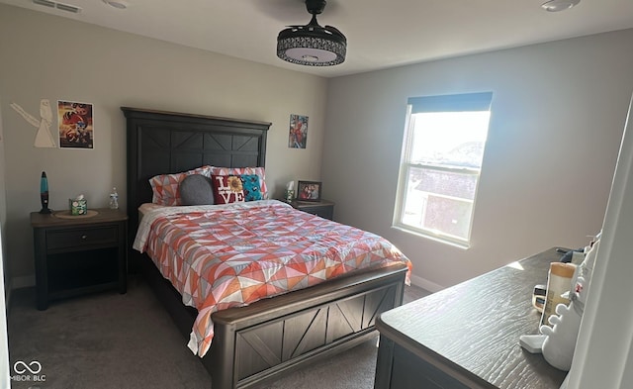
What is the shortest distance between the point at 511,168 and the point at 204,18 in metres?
2.92

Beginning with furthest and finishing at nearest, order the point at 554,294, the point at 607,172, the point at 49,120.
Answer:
the point at 49,120 → the point at 607,172 → the point at 554,294

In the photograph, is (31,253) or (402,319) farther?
(31,253)

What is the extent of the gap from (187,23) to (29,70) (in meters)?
1.40

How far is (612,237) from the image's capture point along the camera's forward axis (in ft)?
1.16

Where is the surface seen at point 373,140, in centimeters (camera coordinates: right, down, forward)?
(71, -68, 421)

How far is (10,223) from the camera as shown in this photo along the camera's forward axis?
9.64 ft

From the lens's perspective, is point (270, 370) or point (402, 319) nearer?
point (402, 319)

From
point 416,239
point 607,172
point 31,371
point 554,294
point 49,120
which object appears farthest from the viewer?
point 416,239

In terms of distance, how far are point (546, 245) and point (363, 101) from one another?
2572mm

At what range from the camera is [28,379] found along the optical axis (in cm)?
194

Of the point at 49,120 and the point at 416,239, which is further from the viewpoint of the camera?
the point at 416,239

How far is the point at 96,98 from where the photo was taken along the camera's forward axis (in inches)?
125

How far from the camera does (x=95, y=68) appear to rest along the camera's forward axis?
124 inches

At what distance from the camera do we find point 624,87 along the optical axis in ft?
7.90

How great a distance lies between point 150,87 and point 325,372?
3.12 m

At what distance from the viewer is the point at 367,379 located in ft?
7.20

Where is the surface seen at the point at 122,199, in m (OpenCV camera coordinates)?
(-1.99, 0.05, 3.45)

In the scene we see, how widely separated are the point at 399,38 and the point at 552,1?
1.13 m

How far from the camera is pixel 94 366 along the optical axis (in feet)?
6.88

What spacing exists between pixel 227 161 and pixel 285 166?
883mm

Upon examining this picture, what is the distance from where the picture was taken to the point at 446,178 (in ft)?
11.8

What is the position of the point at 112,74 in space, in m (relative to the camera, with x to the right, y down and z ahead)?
(-1.96, -1.15, 3.23)
